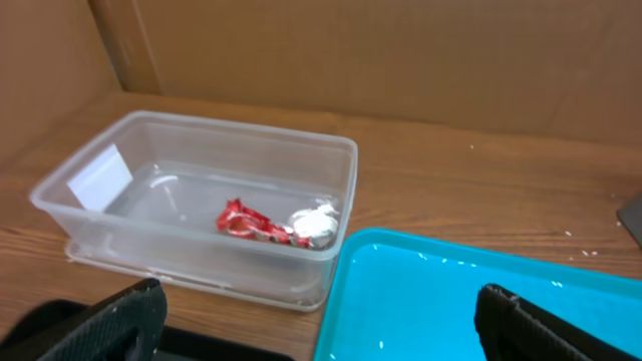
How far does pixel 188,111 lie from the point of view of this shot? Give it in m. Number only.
0.655

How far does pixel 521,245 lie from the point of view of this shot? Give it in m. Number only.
0.432

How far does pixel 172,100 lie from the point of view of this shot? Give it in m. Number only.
0.687

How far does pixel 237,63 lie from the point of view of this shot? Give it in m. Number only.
0.644

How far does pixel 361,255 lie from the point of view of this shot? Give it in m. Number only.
0.407

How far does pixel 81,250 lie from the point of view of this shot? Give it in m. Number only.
0.377

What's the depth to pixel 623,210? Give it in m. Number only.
0.476

